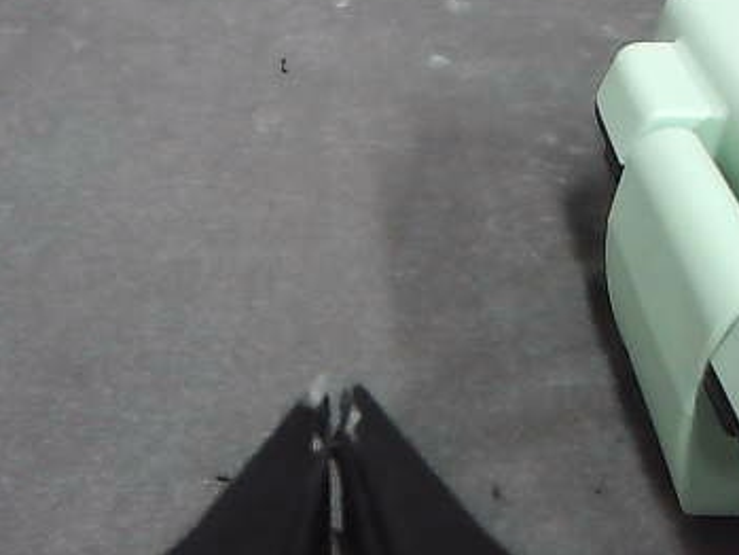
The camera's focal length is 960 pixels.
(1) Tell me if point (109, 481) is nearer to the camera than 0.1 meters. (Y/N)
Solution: N
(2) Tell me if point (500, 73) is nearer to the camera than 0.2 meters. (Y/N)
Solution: N
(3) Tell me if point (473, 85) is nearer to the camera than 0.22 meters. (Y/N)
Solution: N
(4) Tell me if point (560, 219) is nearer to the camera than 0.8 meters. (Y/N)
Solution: Y
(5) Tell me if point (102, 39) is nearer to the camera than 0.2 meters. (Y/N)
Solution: N
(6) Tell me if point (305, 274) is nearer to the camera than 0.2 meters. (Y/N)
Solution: N
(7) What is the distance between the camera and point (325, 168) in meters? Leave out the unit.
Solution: 0.383
